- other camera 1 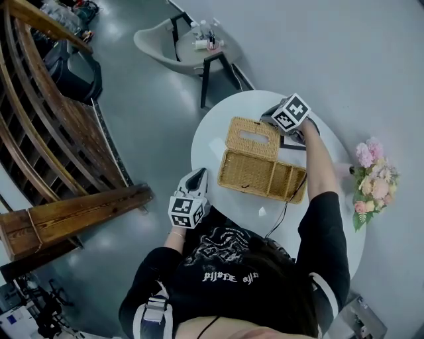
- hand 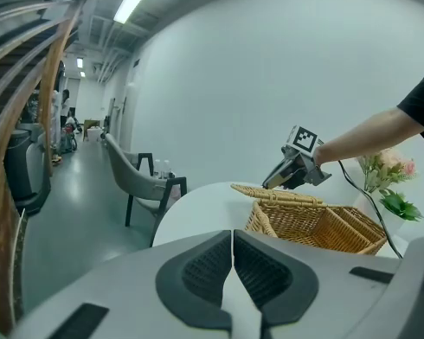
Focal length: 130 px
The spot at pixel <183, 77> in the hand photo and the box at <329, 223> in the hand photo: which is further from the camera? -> spot at pixel <183, 77> in the hand photo
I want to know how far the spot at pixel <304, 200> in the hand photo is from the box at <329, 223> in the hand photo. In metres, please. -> 0.089
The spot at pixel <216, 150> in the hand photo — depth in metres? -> 0.849
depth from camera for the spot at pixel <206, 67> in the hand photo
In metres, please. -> 0.849
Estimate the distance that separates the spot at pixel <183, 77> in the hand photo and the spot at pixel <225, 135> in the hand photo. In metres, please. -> 0.744
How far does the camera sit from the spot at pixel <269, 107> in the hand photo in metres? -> 0.592
